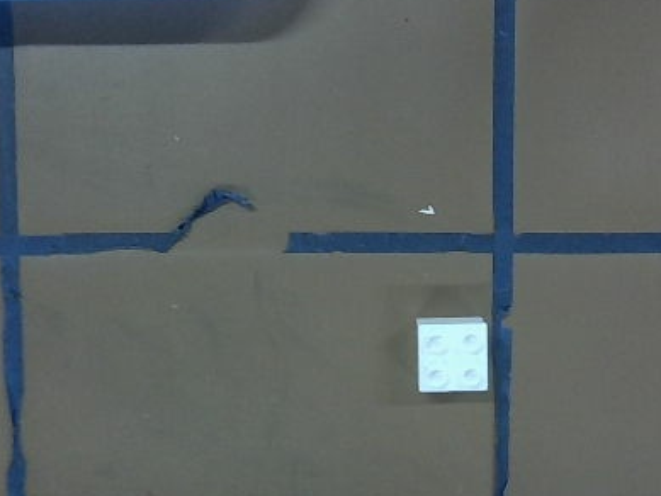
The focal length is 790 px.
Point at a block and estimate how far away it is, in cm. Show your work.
Pixel: (451, 340)
Endpoints: (452, 318), (452, 391)
Apparent size = 391 − 318 = 73 px
Real size ≈ 3.4 cm
Depth = focal length × real size ÷ apparent size = 790 × 3.4 ÷ 73 = 36.8 cm
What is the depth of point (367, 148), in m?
0.376
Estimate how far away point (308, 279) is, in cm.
38.1
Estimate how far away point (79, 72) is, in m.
0.374
